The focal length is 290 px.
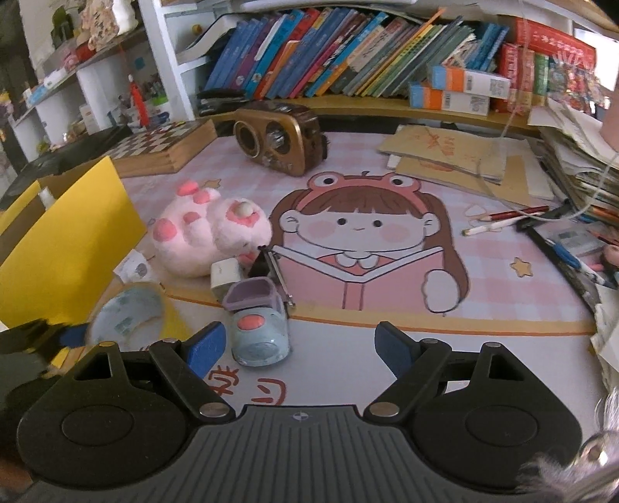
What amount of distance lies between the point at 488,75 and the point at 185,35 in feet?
2.079

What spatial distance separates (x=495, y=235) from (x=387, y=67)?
0.373 m

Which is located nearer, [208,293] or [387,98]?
[208,293]

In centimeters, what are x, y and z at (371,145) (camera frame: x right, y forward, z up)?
(11.1, 41.3, 17.3)

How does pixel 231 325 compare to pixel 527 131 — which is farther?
pixel 527 131

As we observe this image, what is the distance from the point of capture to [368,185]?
338 millimetres

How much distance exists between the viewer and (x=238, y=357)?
0.184 meters

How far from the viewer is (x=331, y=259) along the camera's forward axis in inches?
10.33

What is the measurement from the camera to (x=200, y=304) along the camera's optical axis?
24.7cm

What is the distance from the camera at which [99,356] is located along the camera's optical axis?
0.069 m

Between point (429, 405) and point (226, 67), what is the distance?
25.84 inches

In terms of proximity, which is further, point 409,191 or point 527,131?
point 527,131

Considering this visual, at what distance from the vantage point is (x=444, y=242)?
25.5 cm

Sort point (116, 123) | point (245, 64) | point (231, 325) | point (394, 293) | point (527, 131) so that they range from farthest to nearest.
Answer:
point (116, 123)
point (245, 64)
point (527, 131)
point (394, 293)
point (231, 325)

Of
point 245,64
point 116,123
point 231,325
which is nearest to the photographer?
point 231,325

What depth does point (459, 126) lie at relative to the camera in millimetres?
410

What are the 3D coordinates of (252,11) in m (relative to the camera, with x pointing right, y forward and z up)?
(-0.085, 0.382, 0.451)

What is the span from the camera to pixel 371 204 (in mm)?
312

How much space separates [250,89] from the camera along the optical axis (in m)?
0.532

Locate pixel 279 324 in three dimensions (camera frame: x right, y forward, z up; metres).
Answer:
(-0.013, 0.188, -0.044)

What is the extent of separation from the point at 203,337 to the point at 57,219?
23.8 cm

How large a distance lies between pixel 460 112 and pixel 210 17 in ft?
2.163

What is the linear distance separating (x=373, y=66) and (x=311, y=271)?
0.426 meters
